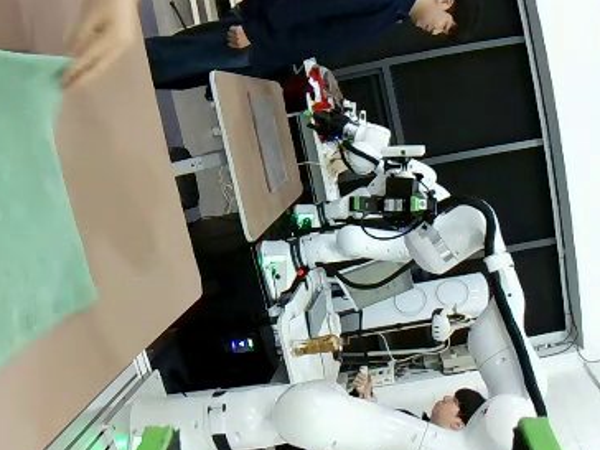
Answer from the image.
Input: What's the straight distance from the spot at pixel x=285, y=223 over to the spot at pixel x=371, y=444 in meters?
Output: 1.79 m
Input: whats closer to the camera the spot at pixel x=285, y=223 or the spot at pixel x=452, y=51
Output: the spot at pixel x=285, y=223
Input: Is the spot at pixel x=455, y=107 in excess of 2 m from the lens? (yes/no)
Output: yes
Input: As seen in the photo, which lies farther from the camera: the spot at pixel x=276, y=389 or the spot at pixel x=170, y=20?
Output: the spot at pixel x=170, y=20
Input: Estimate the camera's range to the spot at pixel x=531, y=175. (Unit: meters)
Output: 4.49 m
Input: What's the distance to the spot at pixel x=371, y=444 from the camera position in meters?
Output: 0.91 m
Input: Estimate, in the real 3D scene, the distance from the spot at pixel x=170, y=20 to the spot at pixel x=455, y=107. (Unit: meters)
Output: 2.24 m
